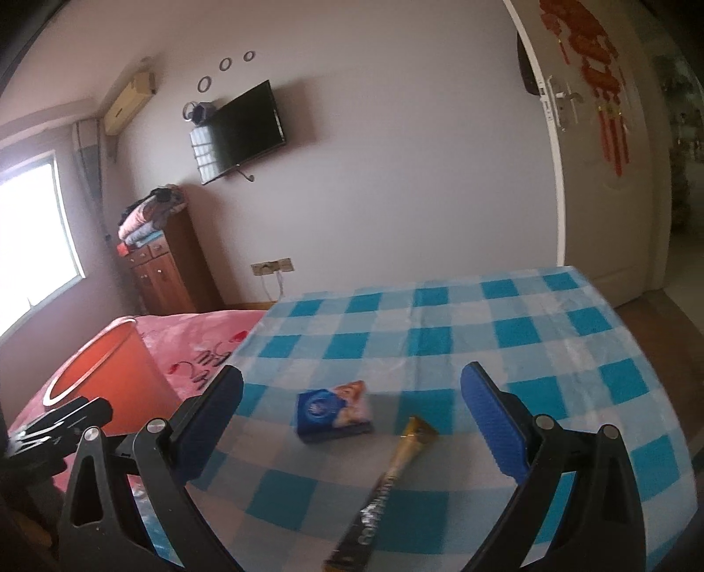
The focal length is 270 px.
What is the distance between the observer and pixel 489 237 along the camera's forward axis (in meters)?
1.281

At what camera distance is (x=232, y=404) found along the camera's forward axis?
0.095 m

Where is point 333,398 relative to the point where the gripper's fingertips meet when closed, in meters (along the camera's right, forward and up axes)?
(-0.021, 0.123, -0.069)

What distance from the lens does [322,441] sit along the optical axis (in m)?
0.236

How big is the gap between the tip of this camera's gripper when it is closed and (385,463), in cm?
13.5

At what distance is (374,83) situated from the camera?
1.062 meters

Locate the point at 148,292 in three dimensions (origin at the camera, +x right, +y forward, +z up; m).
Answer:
(-1.896, 1.968, -0.010)

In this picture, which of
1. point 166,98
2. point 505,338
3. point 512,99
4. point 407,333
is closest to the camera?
point 505,338

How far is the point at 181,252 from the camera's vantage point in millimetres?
1728

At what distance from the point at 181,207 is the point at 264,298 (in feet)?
3.190

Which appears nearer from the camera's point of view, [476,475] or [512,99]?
[476,475]

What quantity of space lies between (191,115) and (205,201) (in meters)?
0.672

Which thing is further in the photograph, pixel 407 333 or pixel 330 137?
pixel 330 137

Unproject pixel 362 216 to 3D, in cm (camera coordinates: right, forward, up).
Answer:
(4.6, 144.1, 40.6)

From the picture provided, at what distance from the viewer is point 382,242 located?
1480 mm

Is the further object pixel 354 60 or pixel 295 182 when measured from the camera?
pixel 295 182

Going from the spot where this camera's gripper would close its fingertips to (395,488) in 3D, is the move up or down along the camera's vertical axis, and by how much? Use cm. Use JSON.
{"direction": "down", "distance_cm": 12.3}

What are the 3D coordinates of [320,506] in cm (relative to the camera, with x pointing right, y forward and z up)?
(-2.8, 17.2, -17.9)

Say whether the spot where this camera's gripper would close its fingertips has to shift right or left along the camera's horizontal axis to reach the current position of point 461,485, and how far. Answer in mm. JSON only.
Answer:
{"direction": "right", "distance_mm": 83}

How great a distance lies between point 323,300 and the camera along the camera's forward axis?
1.662 feet

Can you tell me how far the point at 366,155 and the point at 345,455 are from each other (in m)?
1.355

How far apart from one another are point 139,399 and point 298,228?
4.736 ft

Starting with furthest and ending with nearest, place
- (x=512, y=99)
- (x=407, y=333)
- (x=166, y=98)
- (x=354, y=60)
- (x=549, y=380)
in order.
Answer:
(x=166, y=98) → (x=354, y=60) → (x=512, y=99) → (x=407, y=333) → (x=549, y=380)

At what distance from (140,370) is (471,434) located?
15.35 inches

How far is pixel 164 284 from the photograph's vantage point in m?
1.824

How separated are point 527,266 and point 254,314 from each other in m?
1.373

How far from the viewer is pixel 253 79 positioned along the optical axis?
1180mm
